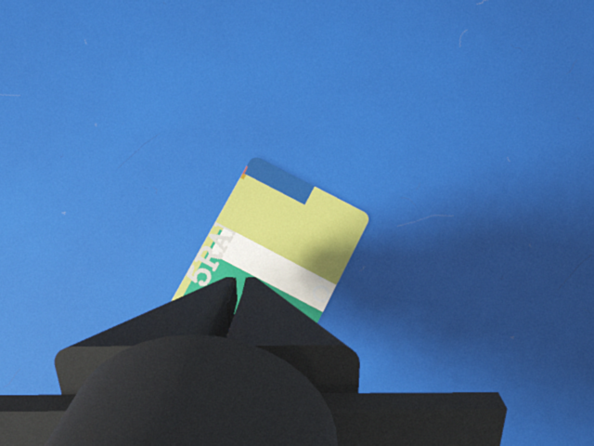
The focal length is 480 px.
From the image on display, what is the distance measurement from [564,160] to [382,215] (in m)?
0.081

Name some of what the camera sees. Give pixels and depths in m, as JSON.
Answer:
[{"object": "card", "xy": [279, 239], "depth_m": 0.190}]

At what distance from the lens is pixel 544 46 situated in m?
0.207

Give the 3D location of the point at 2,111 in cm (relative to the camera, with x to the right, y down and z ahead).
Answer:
(-11.9, -4.5, 19.6)

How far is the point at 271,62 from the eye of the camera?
0.664 feet

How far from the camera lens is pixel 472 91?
20.3cm

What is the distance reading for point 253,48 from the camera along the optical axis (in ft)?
0.666

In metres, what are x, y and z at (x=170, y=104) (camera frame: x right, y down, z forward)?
(-0.052, -0.049, 0.198)

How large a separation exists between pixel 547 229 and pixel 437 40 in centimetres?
9.3

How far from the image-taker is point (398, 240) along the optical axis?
0.192 meters

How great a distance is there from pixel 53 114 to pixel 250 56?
8.4cm

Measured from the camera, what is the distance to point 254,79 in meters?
0.201

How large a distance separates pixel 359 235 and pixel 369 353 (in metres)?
0.046

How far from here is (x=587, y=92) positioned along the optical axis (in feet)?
0.671

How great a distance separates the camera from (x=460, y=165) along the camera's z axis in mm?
198
